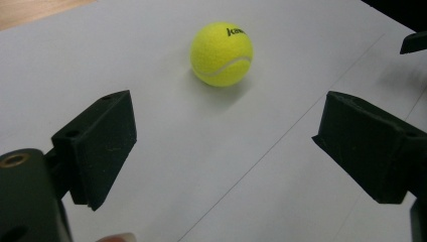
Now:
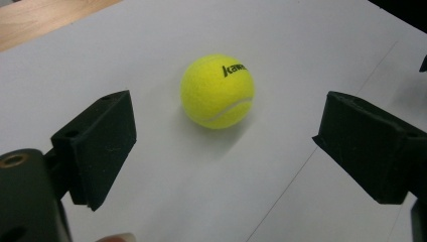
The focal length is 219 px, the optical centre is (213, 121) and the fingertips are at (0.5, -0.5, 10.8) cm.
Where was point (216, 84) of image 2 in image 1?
[221, 41]
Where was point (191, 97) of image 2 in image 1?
[200, 53]
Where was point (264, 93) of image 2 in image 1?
[262, 66]
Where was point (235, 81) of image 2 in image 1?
[236, 40]
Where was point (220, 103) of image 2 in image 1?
[223, 57]
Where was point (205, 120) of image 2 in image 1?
[211, 74]
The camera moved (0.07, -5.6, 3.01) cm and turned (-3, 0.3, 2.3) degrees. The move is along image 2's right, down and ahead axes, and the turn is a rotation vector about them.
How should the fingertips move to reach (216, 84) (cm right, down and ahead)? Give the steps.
In image 1: (221, 41)
Lens distortion: small
Corrected for the turn = (221, 41) rotated by (3, -0.3, -2.3) degrees = (216, 28)
Parallax in y = 28 - 84 = -56 px
Pixels from centre = 28 - 121 = -93 px
Depth = (focal length * move down - pixels from centre * move ahead) / parallax = (219 * (-5.6) - (-93) * 3.01) / (-56) = (-1226.4 - (-279.93)) / (-56) = -946.47 / (-56) = 16.9 cm
Right of the camera = (x - centre x) * depth / focal length = (216 - 213) * 16.9 / 219 = 0.2 cm
Down from the camera = (y - centre y) * depth / focal length = (84 - 121) * 16.9 / 219 = -2.9 cm
From the fingertips = (right, down, depth) - fingertips = (0.2, -2.9, 16.9) - (0.5, -0.5, 10.8) = (-0.3, -2.4, 6.1) cm
Between the fingers? no
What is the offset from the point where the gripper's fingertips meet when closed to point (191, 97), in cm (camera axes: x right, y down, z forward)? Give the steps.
In image 1: (200, 53)
Lens distortion: small
Corrected for the turn = (200, 53) rotated by (3, -0.3, -2.3) degrees = (196, 41)
Parallax in y = 41 - 97 = -56 px
Pixels from centre = 41 - 121 = -80 px
Depth = (focal length * move down - pixels from centre * move ahead) / parallax = (219 * (-5.6) - (-80) * 3.01) / (-56) = (-1226.4 - (-240.8)) / (-56) = -985.6 / (-56) = 17.6 cm
Right of the camera = (x - centre x) * depth / focal length = (191 - 213) * 17.6 / 219 = -1.8 cm
Down from the camera = (y - centre y) * depth / focal length = (97 - 121) * 17.6 / 219 = -1.9 cm
From the fingertips = (right, down, depth) - fingertips = (-1.8, -1.9, 17.6) - (0.5, -0.5, 10.8) = (-2.3, -1.4, 6.8) cm
Between the fingers? no
